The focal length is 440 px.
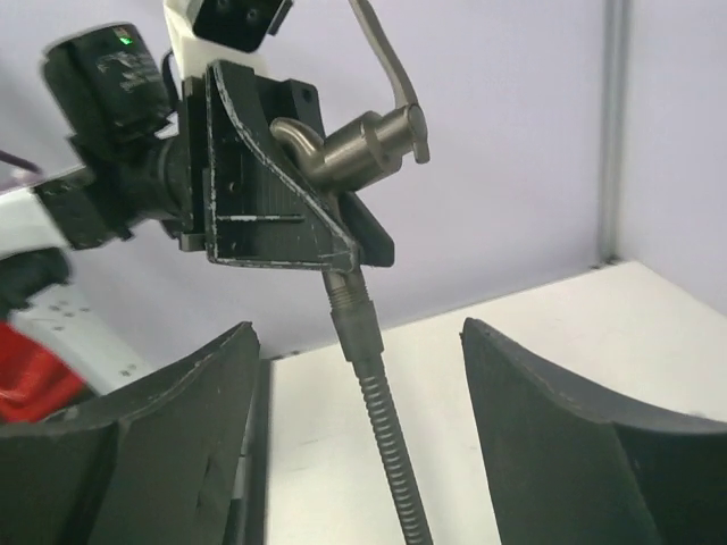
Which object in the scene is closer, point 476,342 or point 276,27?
point 476,342

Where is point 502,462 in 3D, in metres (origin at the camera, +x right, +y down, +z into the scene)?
(0.034, 0.046, 0.109)

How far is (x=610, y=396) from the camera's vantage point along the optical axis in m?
0.085

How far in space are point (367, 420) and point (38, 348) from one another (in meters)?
0.644

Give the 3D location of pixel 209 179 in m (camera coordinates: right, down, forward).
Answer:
(-0.077, -0.049, 0.219)

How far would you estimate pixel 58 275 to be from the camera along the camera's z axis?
0.469m

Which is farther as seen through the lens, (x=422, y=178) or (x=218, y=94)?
(x=422, y=178)

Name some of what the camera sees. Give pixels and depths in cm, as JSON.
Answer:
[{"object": "hose", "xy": [386, 444], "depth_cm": 20.1}]

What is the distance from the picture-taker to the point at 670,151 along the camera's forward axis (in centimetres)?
66.5

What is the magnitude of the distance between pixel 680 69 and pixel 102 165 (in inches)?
28.38

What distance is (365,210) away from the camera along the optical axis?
0.220m

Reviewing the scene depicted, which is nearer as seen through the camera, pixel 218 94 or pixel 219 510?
pixel 219 510

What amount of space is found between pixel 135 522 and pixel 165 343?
0.871 meters

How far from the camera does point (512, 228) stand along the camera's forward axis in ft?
2.772

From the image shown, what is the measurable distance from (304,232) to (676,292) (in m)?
0.749

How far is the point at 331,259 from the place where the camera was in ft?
0.649

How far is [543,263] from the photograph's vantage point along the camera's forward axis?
893mm

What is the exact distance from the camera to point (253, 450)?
2.117ft
